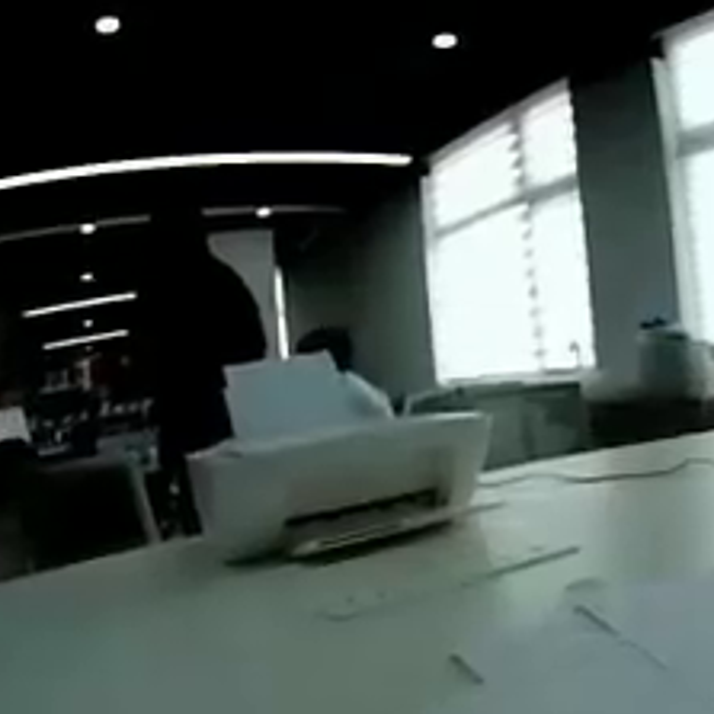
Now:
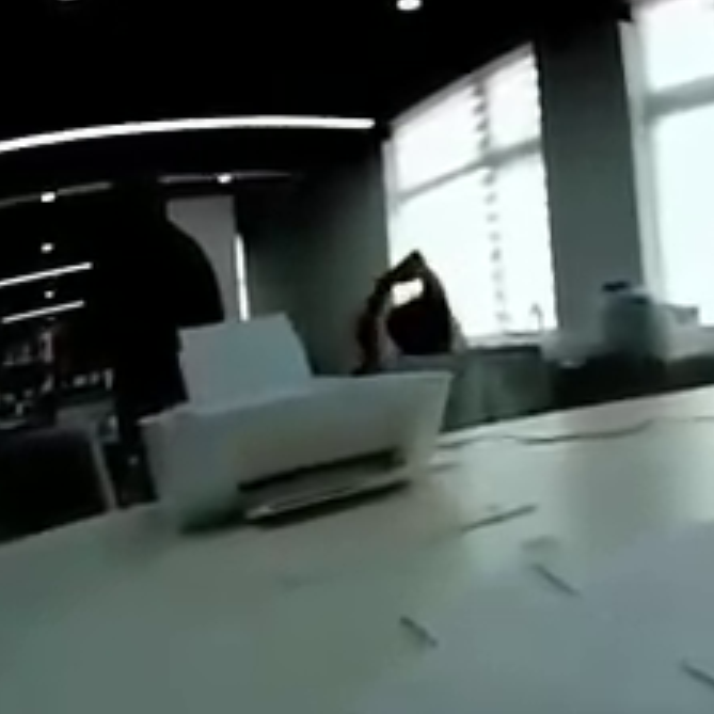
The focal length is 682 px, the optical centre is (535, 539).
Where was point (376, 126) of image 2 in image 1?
[413, 162]
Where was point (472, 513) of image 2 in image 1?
[516, 554]
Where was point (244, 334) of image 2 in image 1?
[288, 371]
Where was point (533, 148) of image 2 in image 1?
[569, 185]
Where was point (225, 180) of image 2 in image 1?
[265, 214]
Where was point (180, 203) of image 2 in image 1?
[221, 236]
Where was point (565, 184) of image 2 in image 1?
[601, 220]
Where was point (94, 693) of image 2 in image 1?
out of view
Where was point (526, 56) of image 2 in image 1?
[561, 92]
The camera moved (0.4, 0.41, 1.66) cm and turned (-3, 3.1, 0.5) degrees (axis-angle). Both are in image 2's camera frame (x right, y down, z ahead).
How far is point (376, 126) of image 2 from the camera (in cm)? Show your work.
Match in image 1: (413, 162)
Lens distortion: too large to triangulate
Depth ~ 394.5 cm
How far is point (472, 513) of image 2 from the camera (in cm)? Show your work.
Match in image 1: (516, 554)
Lens distortion: small
With the camera's turn undone = (516, 554) rotated by (3, -3.1, -0.5) degrees = (479, 519)
Parallax in x = 479 - 472 = 7 px, too small to triangulate
Depth ~ 72.4 cm
